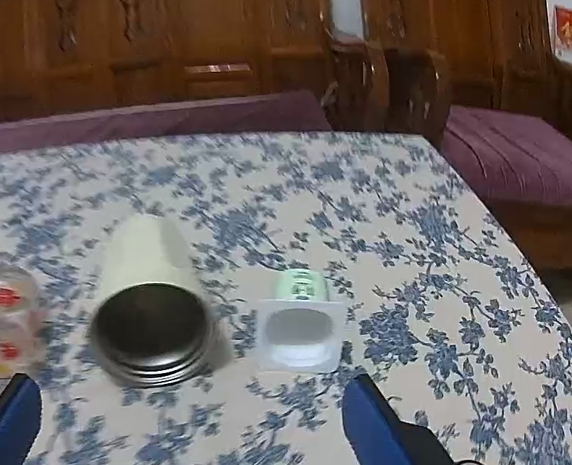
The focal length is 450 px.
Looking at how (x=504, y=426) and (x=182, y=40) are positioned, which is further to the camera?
(x=182, y=40)

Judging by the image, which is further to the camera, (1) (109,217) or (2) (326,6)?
(2) (326,6)

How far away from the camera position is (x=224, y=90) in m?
1.30

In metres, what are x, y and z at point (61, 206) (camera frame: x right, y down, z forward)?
(-0.290, -0.037, 0.528)

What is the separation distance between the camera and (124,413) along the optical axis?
0.28 metres

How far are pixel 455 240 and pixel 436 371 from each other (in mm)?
200

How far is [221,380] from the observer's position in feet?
1.03

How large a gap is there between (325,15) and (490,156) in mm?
672

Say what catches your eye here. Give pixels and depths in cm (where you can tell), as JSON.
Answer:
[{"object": "tumbler", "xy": [153, 298]}, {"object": "small cup", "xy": [298, 327], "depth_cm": 32.0}]

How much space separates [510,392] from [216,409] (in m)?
0.23

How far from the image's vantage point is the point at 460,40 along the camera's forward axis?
1.29 metres

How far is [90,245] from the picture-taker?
0.46 m

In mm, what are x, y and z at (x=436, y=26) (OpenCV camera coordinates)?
(514, -658, 1279)

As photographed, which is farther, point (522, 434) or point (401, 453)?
point (522, 434)

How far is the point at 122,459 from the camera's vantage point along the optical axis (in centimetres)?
25.0

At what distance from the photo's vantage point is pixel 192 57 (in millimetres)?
1266

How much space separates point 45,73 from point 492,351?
143.1 cm

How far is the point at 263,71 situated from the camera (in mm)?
1294
